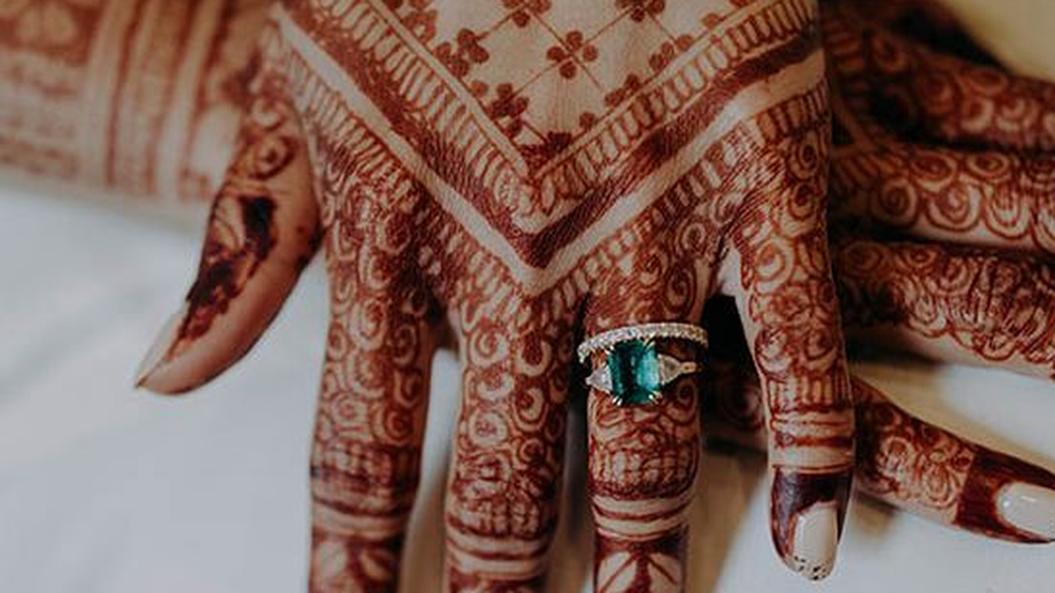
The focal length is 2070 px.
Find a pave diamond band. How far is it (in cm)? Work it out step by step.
Pixel: (642, 335)
Endpoints: (576, 347), (707, 332)
Apparent span = √((707 − 576)² + (347 − 332)²) = 132 px
Actual span ≈ 1.9 cm
Distance from the camera = focal length × actual span ÷ apparent span = 2070 × 1.9 ÷ 132 = 29.8 cm
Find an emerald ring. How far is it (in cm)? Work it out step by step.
Pixel: (638, 360)
Endpoints: (586, 378), (707, 339)
Apparent span = √((707 − 586)² + (378 − 339)²) = 127 px
Actual span ≈ 1.8 cm
Distance from the camera = focal length × actual span ÷ apparent span = 2070 × 1.8 ÷ 127 = 29.3 cm
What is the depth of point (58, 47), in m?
0.337
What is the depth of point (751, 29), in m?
0.301
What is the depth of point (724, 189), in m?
0.299
